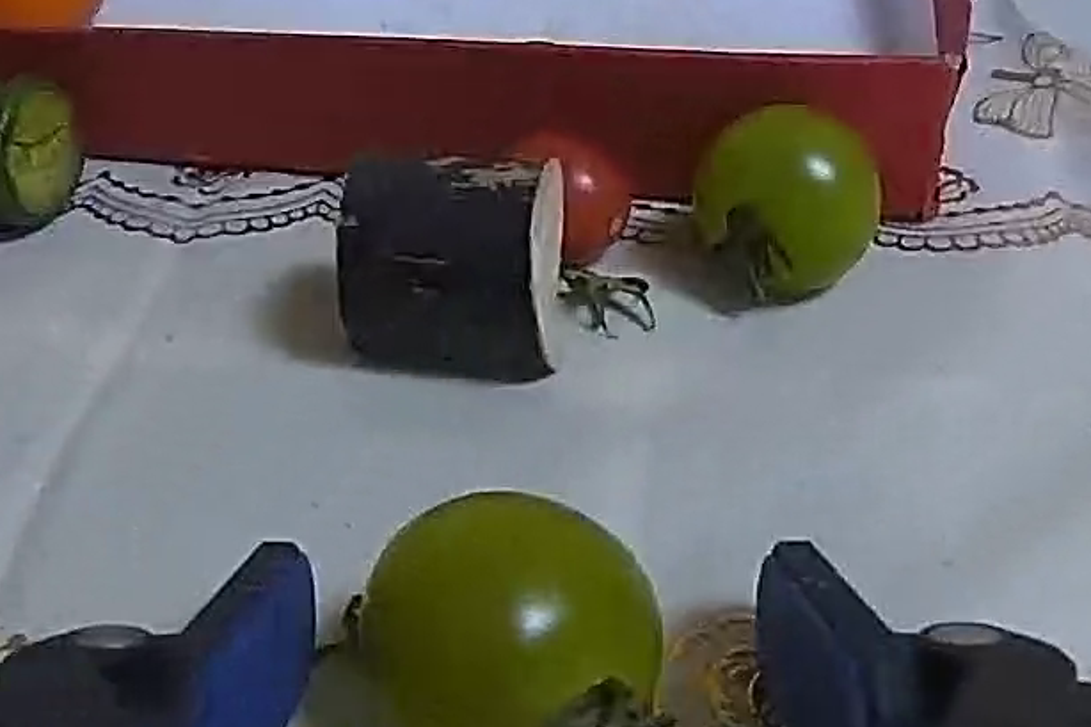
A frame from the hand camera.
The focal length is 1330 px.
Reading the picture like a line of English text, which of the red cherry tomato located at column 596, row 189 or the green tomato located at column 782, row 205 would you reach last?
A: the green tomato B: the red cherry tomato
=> A
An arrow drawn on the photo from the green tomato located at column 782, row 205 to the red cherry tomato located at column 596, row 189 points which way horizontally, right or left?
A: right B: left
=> B
